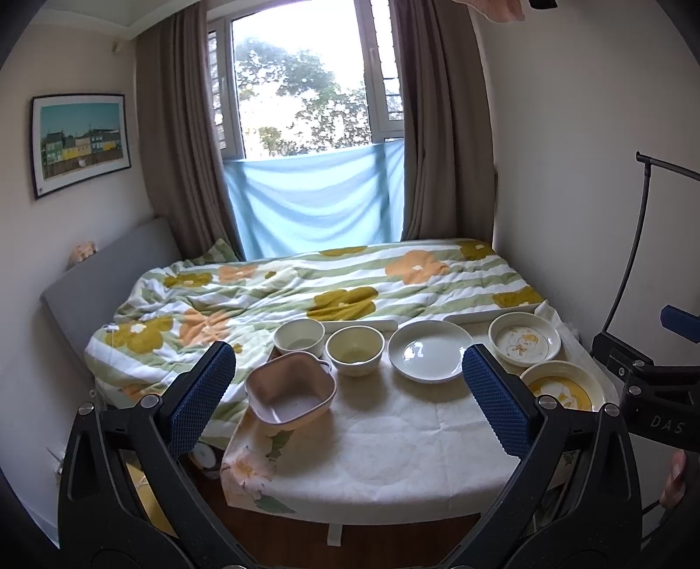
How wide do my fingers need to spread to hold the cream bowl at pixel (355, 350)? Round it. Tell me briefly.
About 11 centimetres across.

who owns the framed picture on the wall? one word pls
Unknown

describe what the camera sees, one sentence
A gripper's two blue-padded jaws face a cloth-covered table with bowls and plates on it, with a flower-patterned bed and a curtained window behind.

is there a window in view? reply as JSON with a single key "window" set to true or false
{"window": true}

